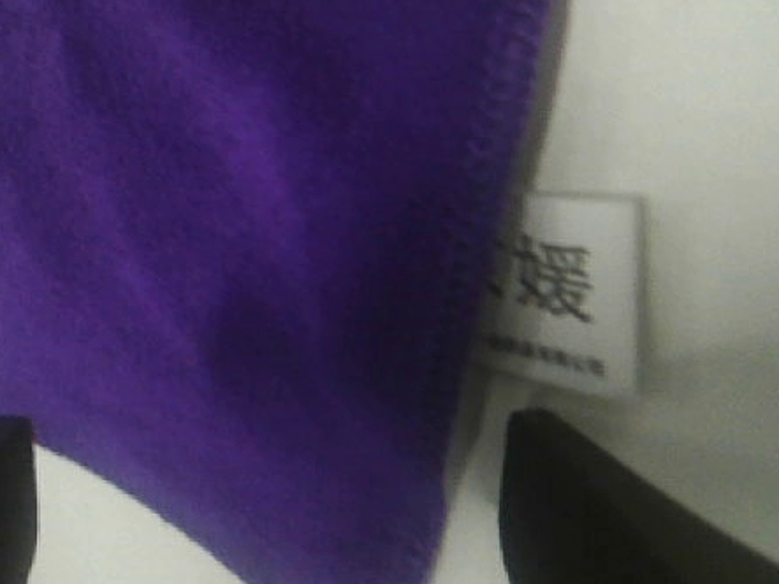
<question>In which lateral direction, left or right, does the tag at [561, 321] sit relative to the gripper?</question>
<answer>right</answer>
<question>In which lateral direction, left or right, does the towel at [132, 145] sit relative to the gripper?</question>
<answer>left</answer>
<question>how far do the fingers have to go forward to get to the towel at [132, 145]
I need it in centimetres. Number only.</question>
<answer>1.9</answer>
